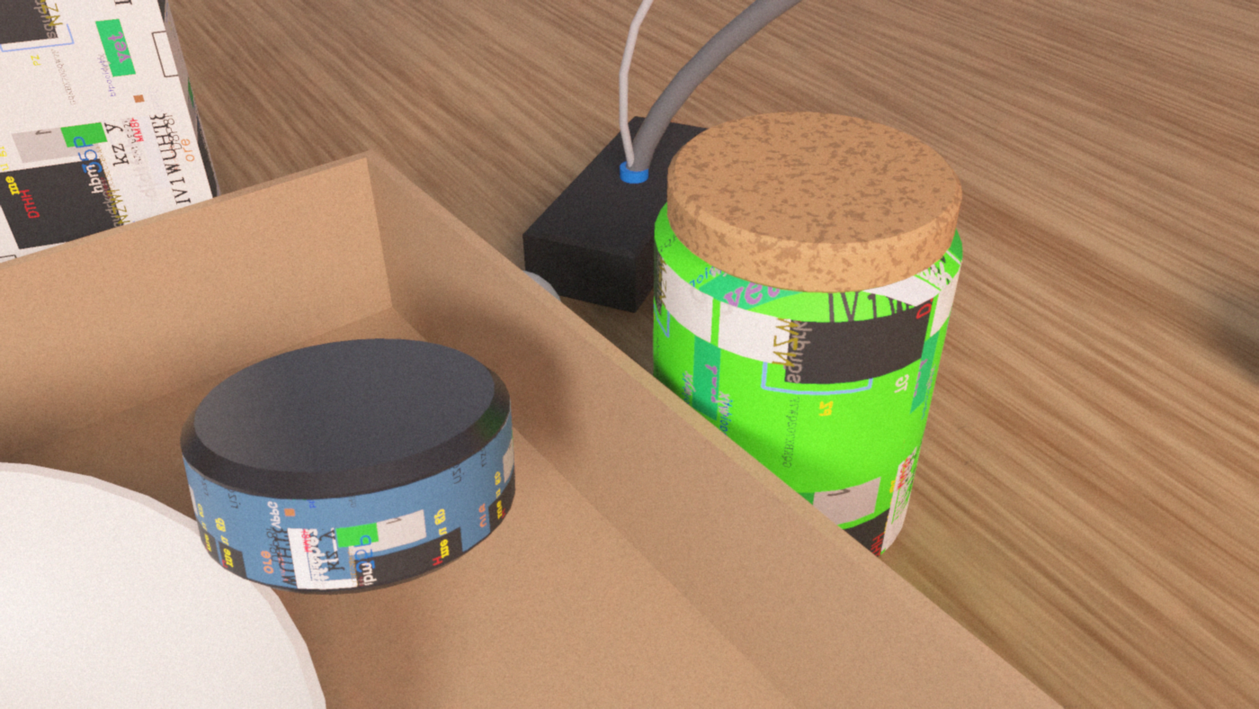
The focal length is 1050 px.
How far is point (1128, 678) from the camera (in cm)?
31.0
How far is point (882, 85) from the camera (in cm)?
65.0
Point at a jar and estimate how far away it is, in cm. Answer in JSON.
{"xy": [810, 301], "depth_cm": 27.0}
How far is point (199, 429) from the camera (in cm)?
26.2
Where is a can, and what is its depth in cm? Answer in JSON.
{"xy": [350, 464], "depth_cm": 24.6}
